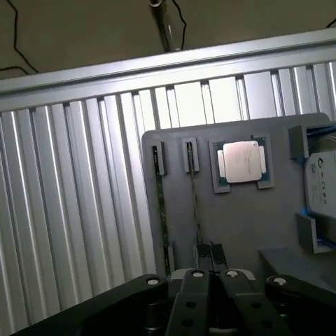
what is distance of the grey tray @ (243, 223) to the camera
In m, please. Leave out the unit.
0.297
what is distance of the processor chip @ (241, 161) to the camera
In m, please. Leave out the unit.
0.283
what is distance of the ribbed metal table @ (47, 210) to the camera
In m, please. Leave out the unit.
0.325
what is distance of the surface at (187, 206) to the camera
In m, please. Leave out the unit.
0.302
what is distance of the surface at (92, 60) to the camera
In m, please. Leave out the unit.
1.161
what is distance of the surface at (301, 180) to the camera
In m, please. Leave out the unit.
0.292
